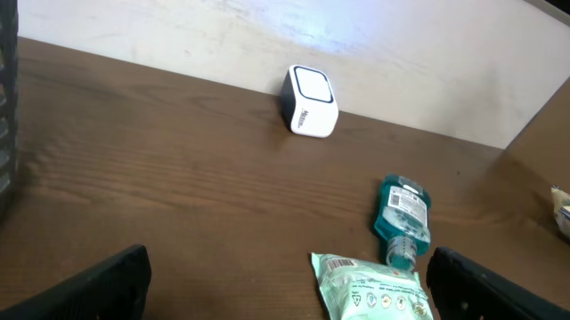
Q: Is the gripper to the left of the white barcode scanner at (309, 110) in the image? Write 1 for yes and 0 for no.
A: 1
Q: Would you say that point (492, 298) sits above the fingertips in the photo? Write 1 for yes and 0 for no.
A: 0
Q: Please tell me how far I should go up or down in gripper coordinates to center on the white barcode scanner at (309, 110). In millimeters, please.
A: 68 mm down
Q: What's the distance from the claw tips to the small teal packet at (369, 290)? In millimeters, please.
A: 202 mm
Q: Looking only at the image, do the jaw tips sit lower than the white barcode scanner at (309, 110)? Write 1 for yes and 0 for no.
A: 1
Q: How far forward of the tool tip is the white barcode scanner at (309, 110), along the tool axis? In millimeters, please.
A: 407 mm
